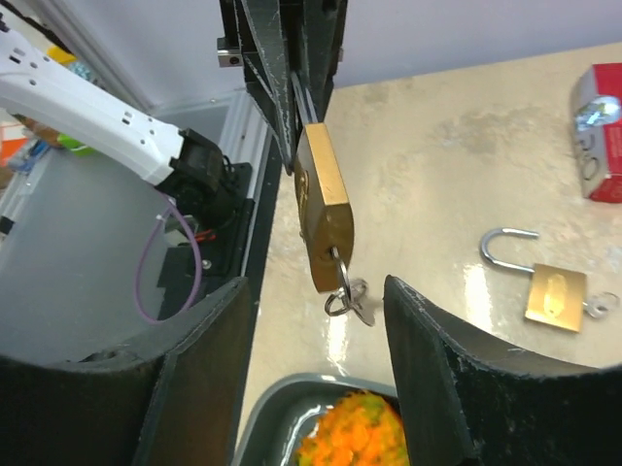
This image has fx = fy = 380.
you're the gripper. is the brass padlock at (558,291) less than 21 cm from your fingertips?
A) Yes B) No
B
